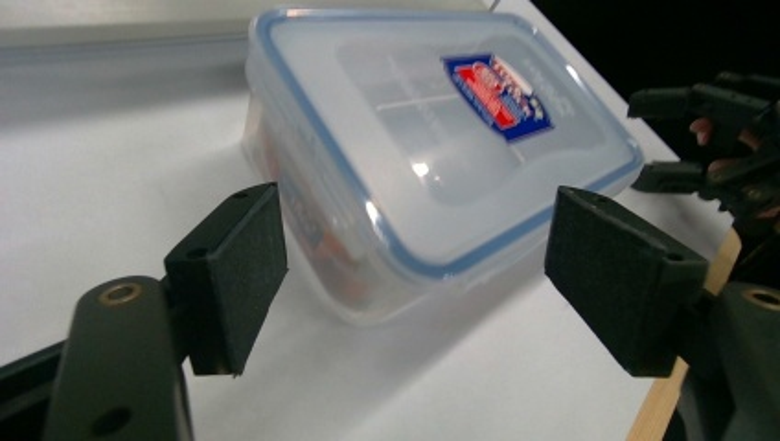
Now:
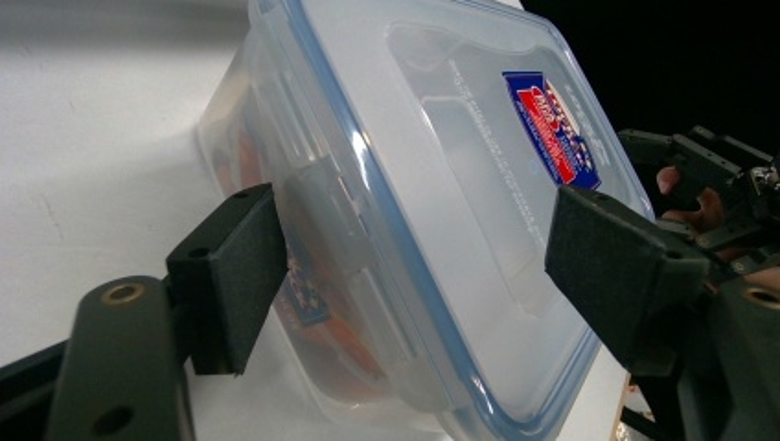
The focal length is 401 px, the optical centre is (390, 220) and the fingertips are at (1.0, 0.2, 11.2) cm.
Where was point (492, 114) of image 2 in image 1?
[431, 93]
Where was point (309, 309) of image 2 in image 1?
[313, 234]
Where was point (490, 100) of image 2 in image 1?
[431, 82]
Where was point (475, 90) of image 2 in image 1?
[415, 78]
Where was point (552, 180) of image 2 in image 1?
[490, 130]
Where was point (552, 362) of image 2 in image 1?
[482, 235]
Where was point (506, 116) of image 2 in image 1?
[446, 92]
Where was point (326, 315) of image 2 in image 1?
[321, 233]
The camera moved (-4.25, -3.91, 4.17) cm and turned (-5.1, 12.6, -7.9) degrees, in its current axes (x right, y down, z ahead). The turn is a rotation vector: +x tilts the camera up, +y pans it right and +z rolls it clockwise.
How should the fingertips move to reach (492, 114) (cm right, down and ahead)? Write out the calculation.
In image 1: (431, 93)
Lens distortion: small
Without the rotation = (431, 93) rotated by (5.1, -12.6, 7.9) degrees = (363, 54)
Parallax in x = 363 - 492 = -129 px
Pixels from centre = 363 - 390 = -27 px
Depth = (focal length * move right - pixels from centre * move ahead) / parallax = (401 * (-4.25) - (-27) * 4.17) / (-129) = (-1704.25 - (-112.59)) / (-129) = -1591.66 / (-129) = 12.3 cm
Right of the camera = (x - centre x) * depth / focal length = (492 - 390) * 12.3 / 401 = 3.1 cm
Down from the camera = (y - centre y) * depth / focal length = (114 - 220) * 12.3 / 401 = -3.3 cm
From the fingertips = (right, down, depth) - fingertips = (3.1, -3.3, 12.3) - (1.0, 0.2, 11.2) = (2.1, -3.5, 1.1) cm
Would the fingertips close on that exact spot? no
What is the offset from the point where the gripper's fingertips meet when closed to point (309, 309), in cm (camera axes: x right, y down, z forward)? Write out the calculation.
In image 1: (313, 234)
Lens distortion: small
Without the rotation = (313, 234) rotated by (5.1, -12.6, 7.9) degrees = (217, 180)
Parallax in y = 180 - 309 = -129 px
Pixels from centre = 180 - 220 = -40 px
Depth = (focal length * move down - pixels from centre * move ahead) / parallax = (401 * (-3.91) - (-40) * 4.17) / (-129) = (-1567.91 - (-166.8)) / (-129) = -1401.11 / (-129) = 10.9 cm
Right of the camera = (x - centre x) * depth / focal length = (309 - 390) * 10.9 / 401 = -2.2 cm
Down from the camera = (y - centre y) * depth / focal length = (309 - 220) * 10.9 / 401 = 2.4 cm
From the fingertips = (right, down, depth) - fingertips = (-2.2, 2.4, 10.9) - (1.0, 0.2, 11.2) = (-3.2, 2.2, -0.3) cm
Would the fingertips close on that exact spot? no
